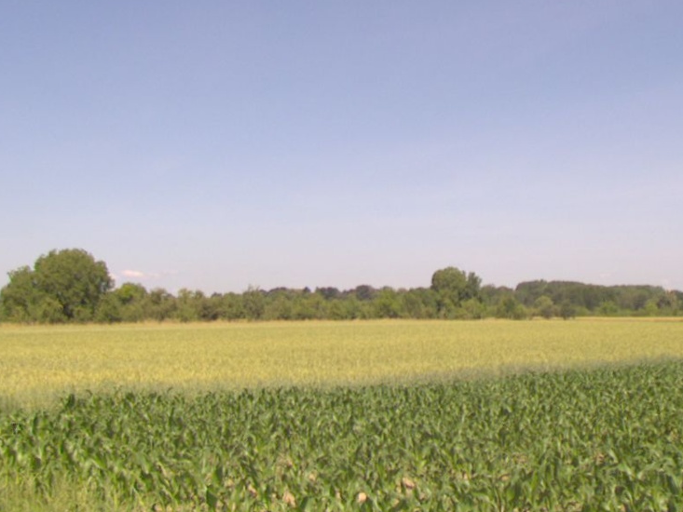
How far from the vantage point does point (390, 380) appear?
1020 inches

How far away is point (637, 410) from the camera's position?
17.9m

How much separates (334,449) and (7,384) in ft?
27.8

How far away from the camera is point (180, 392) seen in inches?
801

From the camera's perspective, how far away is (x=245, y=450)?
14.3 m

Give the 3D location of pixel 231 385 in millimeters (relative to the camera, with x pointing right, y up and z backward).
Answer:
(-2490, -2898, -21231)

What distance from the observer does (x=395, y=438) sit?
13544 millimetres

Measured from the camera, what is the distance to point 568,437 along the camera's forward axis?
12.7 meters

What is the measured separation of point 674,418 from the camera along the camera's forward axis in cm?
1559

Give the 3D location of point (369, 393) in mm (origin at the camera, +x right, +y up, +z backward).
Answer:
(640, -2973, -20578)

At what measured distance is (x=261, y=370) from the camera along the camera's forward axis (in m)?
24.8

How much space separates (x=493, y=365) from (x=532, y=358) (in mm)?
4838

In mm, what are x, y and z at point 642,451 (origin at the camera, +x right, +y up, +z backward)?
(3589, -2249, -10953)

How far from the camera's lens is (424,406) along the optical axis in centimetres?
1808
